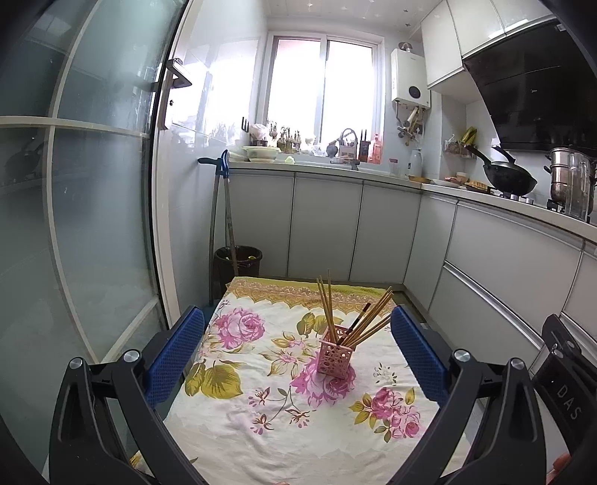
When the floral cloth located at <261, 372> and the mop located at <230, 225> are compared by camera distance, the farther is the mop.
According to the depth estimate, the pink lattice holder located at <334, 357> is 44.6 cm from the camera.
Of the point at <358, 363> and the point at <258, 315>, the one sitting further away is the point at <258, 315>.
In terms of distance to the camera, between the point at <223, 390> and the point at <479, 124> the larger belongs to the point at <479, 124>.
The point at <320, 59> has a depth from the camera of 160.3 cm.
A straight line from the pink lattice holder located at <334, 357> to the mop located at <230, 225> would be 68.0 cm long.
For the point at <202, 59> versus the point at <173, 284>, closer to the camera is the point at <173, 284>.
